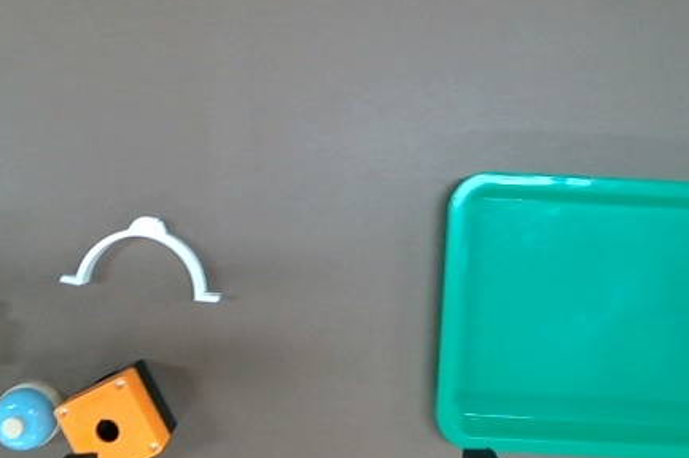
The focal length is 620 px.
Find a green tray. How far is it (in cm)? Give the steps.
Position in the image: (621, 314)
Edges: (613, 455), (629, 180)
Apparent size = √((629 - 613)² + (455 - 180)²) = 275 px
Real size ≈ 26.2 cm
Depth = focal length · real size / apparent size = 620 · 26.2 / 275 = 59.1 cm
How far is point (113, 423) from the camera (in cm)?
55.8
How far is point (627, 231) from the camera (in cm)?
59.2
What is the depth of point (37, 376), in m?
0.610
